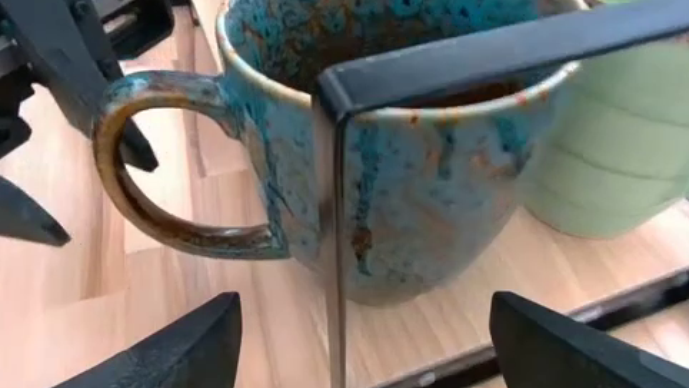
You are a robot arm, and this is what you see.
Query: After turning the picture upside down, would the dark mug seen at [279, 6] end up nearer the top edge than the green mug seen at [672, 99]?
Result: No.
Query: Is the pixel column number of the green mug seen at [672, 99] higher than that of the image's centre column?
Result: Yes.
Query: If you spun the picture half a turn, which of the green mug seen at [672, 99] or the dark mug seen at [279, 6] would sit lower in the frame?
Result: The dark mug.
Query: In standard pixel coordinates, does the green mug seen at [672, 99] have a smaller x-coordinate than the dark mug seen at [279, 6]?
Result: No.
